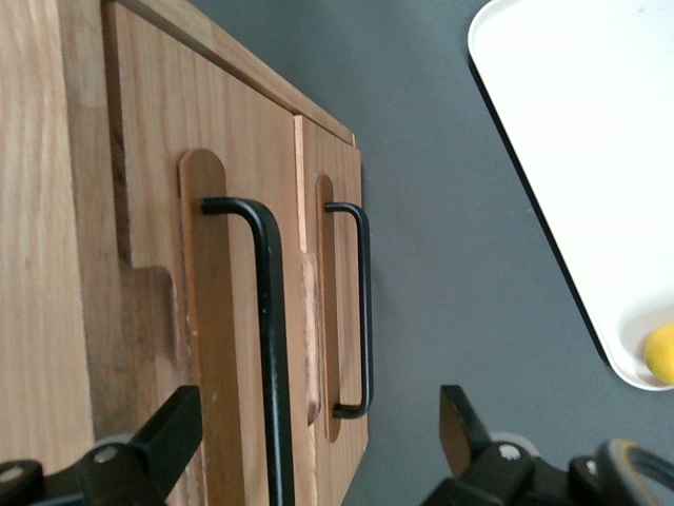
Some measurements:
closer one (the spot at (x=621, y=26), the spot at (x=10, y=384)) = spot at (x=10, y=384)
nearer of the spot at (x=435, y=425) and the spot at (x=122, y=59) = spot at (x=122, y=59)
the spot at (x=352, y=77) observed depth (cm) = 43
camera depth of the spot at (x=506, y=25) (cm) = 38
